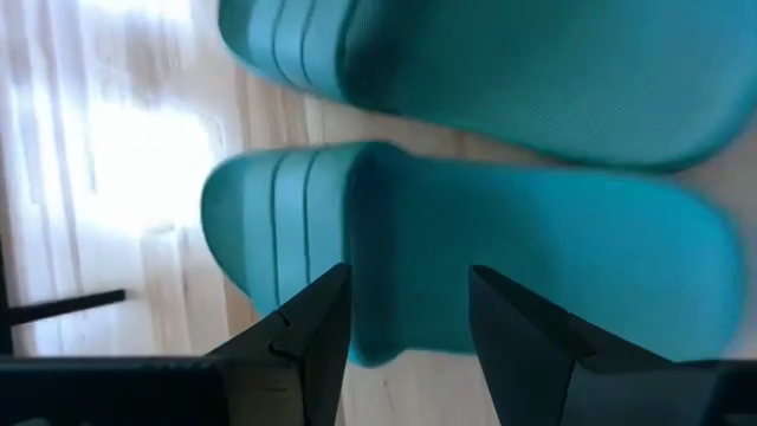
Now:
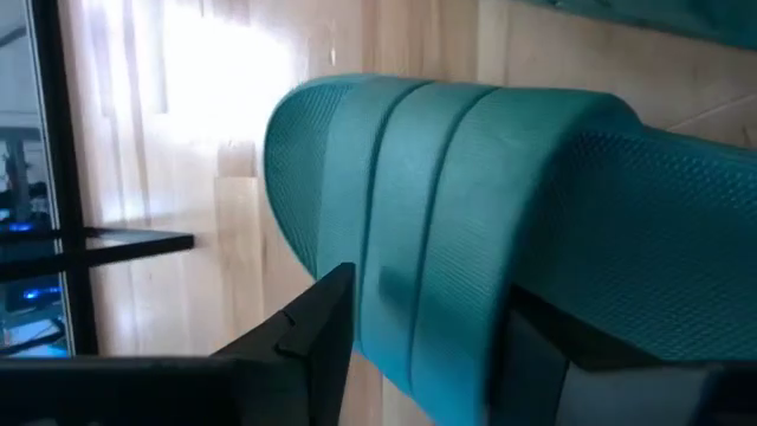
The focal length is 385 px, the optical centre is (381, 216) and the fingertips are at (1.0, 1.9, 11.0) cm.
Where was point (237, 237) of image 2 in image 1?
[162, 283]
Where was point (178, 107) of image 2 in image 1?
[106, 187]
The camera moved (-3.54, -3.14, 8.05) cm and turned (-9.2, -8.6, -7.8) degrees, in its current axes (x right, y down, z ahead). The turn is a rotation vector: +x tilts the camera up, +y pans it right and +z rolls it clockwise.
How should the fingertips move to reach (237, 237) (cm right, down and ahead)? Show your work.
In image 1: (162, 283)
Lens distortion: small
With the camera's turn undone = (162, 283) rotated by (9.2, 8.6, 7.8) degrees = (232, 194)
Parallax in y = 194 − 237 = -43 px
Pixels from centre = 194 − 216 = -22 px
Depth = (focal length × move down − pixels from centre × move ahead) / parallax = (385 × (-3.14) − (-22) × 8.05) / (-43) = (-1208.9 − (-177.1)) / (-43) = -1031.8 / (-43) = 24.0 cm
Right of the camera = (x − centre x) × depth / focal length = (237 − 381) × 24.0 / 385 = -9.0 cm
Down from the camera = (y − centre y) × depth / focal length = (237 − 216) × 24.0 / 385 = 1.3 cm
From the fingertips = (right, down, depth) − fingertips = (-9.0, 1.3, 24.0) − (1.0, 1.9, 11.0) = (-10.0, -0.6, 13.0) cm
If I closed now, would that point be between the fingertips? no
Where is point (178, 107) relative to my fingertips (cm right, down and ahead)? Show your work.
In image 1: (106, 187)
Lens distortion: small, but there's too little parallax to triangulate reliably
Depth by eye ≈ 25.4 cm
Right of the camera ≈ -13.6 cm
Down from the camera ≈ -7.3 cm
From the fingertips = (right, down, depth) − fingertips = (-13.6, -7.3, 25.4) − (1.0, 1.9, 11.0) = (-14.6, -9.2, 14.4) cm
If I closed now, would that point be between the fingertips? no
